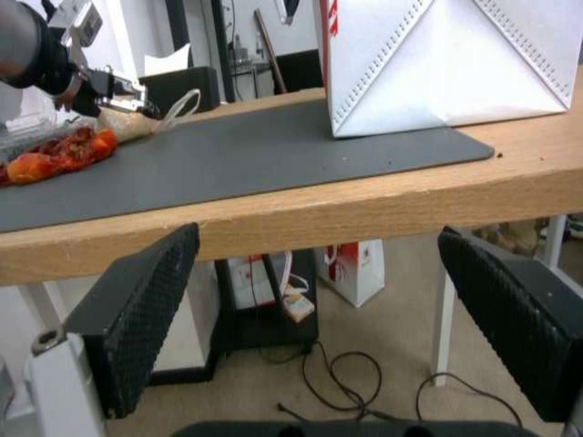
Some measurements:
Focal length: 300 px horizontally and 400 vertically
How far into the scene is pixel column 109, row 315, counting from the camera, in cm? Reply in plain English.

From the lens, pixel column 109, row 315 is about 7.0 centimetres away.

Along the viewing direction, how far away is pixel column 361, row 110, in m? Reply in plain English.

The estimated depth of pixel column 361, row 110 from the camera is 0.274 metres.

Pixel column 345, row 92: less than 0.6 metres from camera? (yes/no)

Yes

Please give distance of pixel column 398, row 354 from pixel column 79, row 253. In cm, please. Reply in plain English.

Measured point to point, pixel column 398, row 354 and pixel column 79, row 253 are 111.6 centimetres apart.

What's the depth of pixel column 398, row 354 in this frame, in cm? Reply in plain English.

The distance between the lens and pixel column 398, row 354 is 110.3 centimetres.

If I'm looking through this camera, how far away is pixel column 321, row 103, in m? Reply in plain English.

Pixel column 321, row 103 is at a depth of 0.509 metres.

